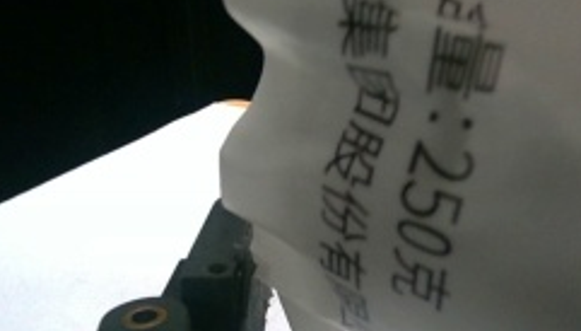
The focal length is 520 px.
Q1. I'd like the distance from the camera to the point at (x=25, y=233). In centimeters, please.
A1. 33.2cm

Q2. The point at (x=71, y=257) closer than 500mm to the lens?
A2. yes

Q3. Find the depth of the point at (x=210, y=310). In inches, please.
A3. 3.2in

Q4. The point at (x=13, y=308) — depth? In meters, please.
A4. 0.270m

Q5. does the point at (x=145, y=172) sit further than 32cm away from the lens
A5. yes

